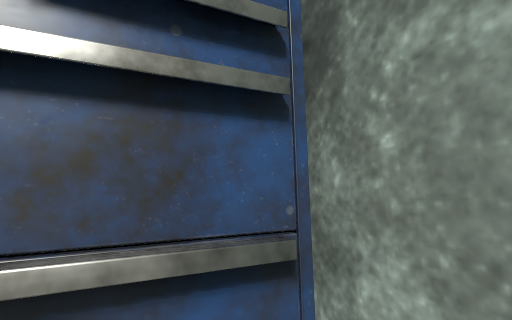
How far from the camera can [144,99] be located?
0.324 m

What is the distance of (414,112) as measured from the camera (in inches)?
17.32

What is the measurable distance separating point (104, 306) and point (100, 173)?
0.431ft

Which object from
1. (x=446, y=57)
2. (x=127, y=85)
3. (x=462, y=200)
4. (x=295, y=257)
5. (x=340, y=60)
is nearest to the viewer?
(x=127, y=85)

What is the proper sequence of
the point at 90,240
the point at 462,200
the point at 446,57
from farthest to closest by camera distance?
1. the point at 446,57
2. the point at 462,200
3. the point at 90,240

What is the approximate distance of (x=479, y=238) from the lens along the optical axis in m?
0.356

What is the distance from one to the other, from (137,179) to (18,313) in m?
0.152

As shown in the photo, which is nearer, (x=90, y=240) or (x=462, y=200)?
(x=90, y=240)

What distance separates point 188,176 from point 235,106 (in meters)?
0.109

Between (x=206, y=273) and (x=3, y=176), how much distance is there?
219 millimetres

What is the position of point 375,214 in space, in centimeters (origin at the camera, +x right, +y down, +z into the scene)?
(20.8, 9.5, 49.9)

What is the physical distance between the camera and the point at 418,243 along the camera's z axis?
427mm

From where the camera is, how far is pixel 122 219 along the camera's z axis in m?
0.299

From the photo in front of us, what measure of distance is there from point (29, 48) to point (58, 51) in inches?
0.84

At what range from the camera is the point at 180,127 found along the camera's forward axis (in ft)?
1.108

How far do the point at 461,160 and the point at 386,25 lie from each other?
26.2 cm

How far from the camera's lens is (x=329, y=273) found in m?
0.600

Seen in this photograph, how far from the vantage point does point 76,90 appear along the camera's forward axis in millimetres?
295

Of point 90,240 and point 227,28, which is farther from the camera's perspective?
point 227,28

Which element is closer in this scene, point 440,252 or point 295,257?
point 295,257

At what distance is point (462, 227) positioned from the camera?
0.374 metres

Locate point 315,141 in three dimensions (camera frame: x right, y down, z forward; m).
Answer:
(0.136, -0.042, 0.657)

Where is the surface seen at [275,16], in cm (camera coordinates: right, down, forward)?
(2.6, -18.8, 37.6)
